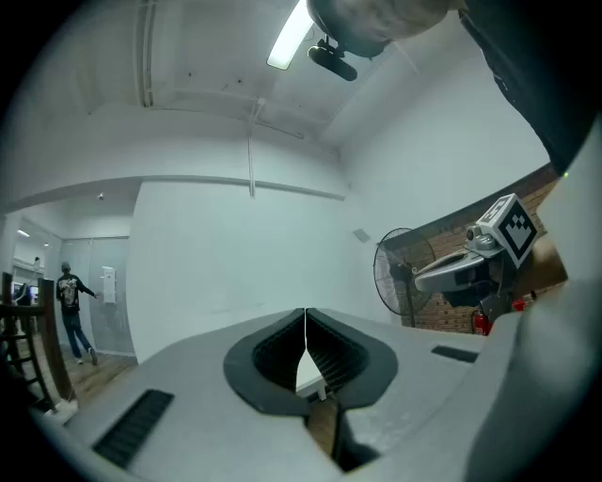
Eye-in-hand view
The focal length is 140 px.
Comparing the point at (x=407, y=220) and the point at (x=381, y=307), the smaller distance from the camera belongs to the point at (x=407, y=220).
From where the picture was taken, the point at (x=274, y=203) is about 1.4m away.
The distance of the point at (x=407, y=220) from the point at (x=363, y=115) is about 1.7m.
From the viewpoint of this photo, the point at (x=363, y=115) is 1.6m away.
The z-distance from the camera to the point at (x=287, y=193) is 1.5m.
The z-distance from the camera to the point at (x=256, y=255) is 1.1m.
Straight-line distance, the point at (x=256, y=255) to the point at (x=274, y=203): 0.6m.
